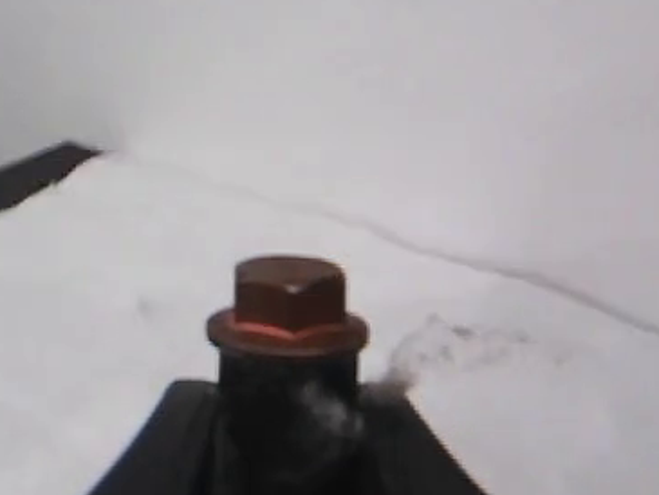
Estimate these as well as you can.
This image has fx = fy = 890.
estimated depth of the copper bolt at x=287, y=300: 4.1 inches
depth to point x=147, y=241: 29.6 inches
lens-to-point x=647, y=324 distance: 26.9 inches
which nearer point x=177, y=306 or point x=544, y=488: point x=544, y=488
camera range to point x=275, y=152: 29.6 inches
